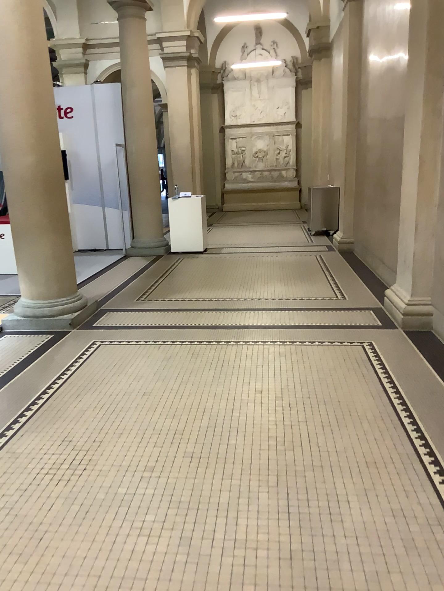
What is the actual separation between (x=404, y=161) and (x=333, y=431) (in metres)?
2.69

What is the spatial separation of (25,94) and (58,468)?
11.2 ft

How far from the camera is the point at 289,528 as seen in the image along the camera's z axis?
204 centimetres

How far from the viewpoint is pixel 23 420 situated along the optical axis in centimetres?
301

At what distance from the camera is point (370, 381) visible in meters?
3.38

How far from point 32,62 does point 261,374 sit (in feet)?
11.1

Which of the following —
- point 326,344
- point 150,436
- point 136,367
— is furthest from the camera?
point 326,344

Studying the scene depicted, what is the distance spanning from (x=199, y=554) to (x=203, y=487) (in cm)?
41

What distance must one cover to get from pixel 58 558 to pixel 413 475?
1622mm

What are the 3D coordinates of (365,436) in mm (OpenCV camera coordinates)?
(790, 808, 2697)

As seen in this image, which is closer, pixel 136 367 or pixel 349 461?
pixel 349 461

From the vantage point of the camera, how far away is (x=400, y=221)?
4.52m

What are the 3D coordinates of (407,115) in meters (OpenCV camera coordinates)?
(1.60, -1.50, 4.25)

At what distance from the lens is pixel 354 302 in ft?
16.1

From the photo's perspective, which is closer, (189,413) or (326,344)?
(189,413)

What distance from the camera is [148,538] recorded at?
202 centimetres

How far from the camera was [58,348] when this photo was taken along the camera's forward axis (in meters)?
4.22

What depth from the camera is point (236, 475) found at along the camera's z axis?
7.89 feet

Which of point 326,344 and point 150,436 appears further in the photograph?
point 326,344

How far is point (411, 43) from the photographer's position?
4031 millimetres

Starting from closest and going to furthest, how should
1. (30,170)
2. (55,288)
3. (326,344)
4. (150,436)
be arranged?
(150,436)
(326,344)
(30,170)
(55,288)

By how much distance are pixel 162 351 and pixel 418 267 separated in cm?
240

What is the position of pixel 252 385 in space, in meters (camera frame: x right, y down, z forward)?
(0.21, 0.67, 3.40)
